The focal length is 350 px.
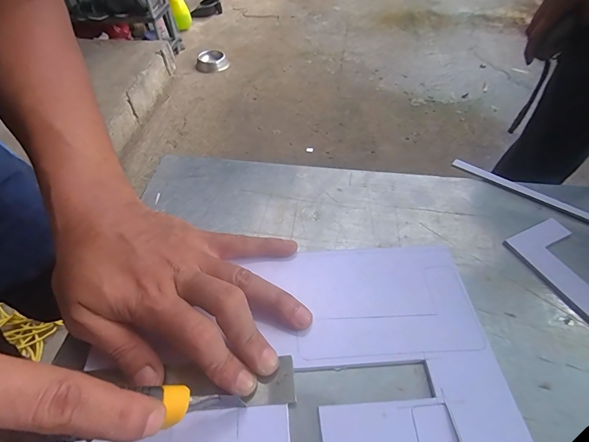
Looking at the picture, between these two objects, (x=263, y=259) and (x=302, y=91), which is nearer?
(x=263, y=259)

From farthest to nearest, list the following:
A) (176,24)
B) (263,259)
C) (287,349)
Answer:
(176,24)
(263,259)
(287,349)

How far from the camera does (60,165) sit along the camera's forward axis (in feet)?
0.738

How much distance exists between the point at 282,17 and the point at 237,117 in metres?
1.326

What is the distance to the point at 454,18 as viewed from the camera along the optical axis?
7.939 feet

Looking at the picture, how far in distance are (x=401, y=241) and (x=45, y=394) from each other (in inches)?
9.08

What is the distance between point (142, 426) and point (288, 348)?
9.5cm

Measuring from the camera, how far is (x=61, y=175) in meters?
0.223

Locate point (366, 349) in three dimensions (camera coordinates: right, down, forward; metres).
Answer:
(0.044, 0.079, 0.214)

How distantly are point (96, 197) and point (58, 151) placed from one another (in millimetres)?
43

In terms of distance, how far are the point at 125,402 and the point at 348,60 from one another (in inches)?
87.68

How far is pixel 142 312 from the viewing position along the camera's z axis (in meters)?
0.192

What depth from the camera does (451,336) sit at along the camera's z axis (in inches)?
8.59

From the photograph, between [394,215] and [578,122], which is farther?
[578,122]

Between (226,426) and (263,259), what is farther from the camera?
(263,259)

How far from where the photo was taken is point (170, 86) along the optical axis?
6.129 ft

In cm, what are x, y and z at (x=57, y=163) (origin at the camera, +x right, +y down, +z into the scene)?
(-16.0, -3.9, 22.5)

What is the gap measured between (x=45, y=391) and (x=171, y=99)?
6.291 ft

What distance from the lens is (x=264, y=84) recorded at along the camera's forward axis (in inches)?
75.39

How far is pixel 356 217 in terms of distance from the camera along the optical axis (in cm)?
28.3

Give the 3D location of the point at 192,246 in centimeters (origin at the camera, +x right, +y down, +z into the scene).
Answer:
(-7.0, 1.8, 23.3)

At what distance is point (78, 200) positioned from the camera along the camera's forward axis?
0.220 meters

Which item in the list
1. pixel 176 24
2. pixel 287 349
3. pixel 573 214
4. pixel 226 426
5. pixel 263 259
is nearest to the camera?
pixel 226 426
